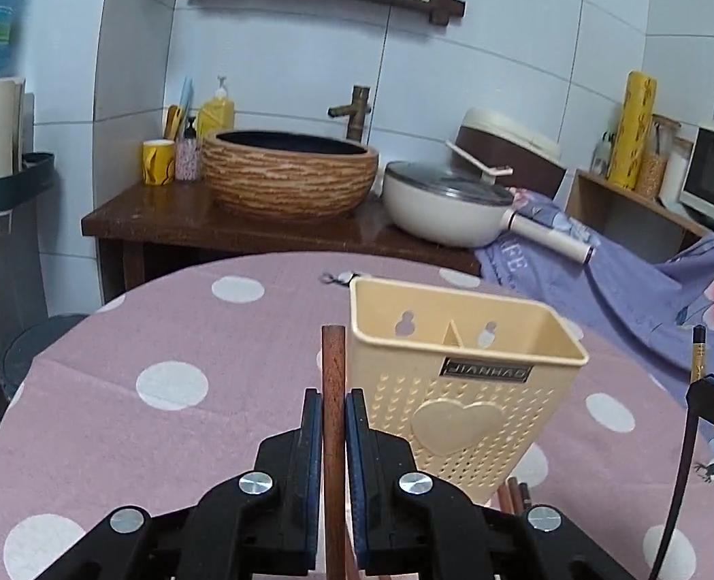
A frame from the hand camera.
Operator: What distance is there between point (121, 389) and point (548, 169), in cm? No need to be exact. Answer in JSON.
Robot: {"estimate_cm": 103}
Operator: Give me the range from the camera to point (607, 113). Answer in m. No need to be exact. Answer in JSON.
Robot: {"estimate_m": 1.13}
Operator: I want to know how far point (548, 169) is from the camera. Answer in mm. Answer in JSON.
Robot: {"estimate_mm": 961}
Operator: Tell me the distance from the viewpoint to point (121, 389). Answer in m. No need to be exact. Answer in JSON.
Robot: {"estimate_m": 0.33}
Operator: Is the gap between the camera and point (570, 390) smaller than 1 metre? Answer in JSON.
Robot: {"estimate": true}
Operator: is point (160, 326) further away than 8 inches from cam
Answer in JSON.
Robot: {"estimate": true}
